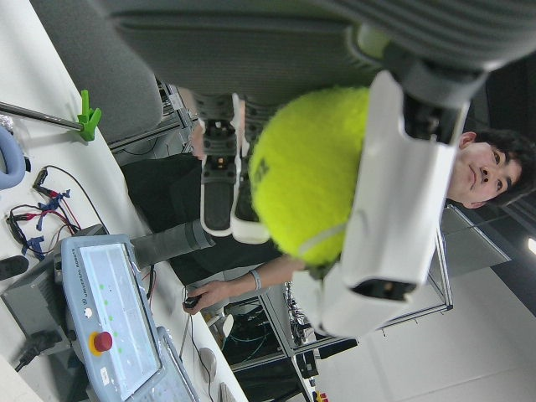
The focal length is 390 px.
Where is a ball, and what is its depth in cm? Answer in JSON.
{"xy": [304, 163], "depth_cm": 10.6}
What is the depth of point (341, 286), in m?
0.10
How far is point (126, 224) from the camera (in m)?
1.06
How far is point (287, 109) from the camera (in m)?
0.11
